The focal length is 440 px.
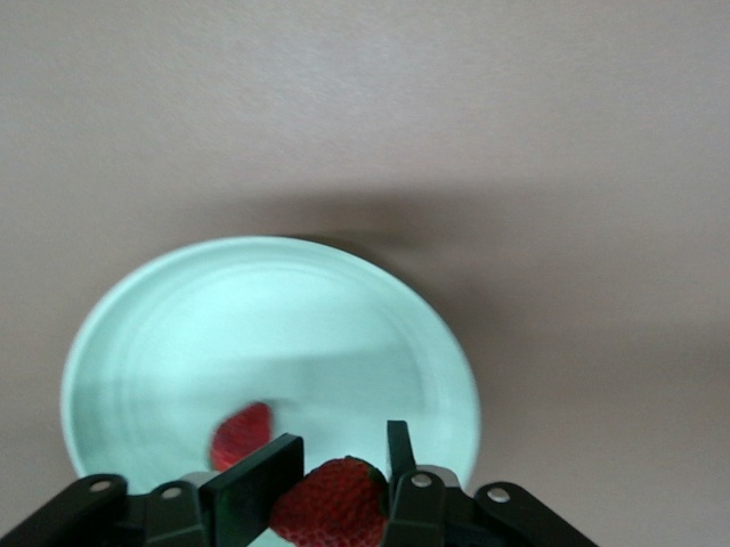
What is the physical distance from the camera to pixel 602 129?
0.20 metres

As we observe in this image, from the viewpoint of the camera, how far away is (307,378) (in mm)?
231

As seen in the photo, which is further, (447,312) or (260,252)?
(447,312)

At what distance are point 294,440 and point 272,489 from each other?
22mm

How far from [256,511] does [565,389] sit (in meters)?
0.20

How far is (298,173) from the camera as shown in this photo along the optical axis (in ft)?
0.68

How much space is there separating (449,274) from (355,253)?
0.160 feet

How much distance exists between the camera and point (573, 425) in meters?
0.25

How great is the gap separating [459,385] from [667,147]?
151 millimetres

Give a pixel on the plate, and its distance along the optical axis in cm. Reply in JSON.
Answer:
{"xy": [262, 319], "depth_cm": 22.1}

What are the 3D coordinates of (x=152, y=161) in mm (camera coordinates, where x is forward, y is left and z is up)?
(203, 100, 54)

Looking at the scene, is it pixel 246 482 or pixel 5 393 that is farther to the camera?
pixel 5 393

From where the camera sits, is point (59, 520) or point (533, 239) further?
point (533, 239)

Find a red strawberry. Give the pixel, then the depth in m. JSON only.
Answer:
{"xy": [331, 504], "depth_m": 0.134}

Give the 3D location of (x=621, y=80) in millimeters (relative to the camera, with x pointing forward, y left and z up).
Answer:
(199, -115, 90)

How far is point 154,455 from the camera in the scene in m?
0.24

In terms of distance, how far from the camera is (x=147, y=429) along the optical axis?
23.2 centimetres

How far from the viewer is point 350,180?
0.684 ft

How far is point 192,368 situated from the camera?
0.23 meters
